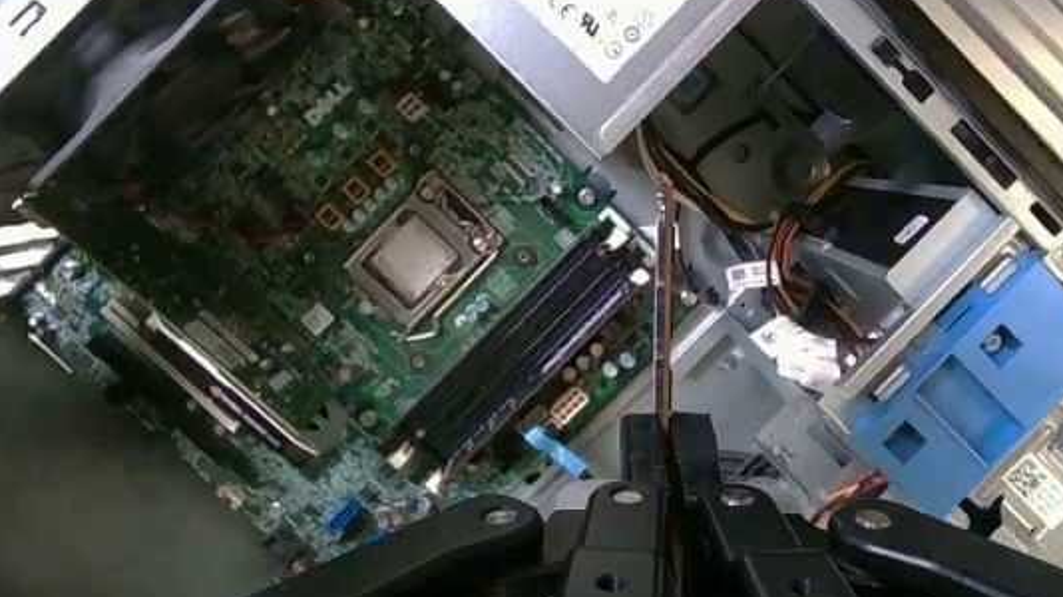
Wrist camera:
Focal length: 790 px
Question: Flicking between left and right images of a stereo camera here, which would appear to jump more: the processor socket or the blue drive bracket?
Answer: The blue drive bracket.

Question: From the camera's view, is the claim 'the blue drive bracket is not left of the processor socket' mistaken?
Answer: No.

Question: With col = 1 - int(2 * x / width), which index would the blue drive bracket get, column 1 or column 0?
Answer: Column 0.

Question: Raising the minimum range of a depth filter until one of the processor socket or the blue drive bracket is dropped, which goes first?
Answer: The blue drive bracket.

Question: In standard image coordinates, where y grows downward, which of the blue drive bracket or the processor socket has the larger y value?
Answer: The blue drive bracket.

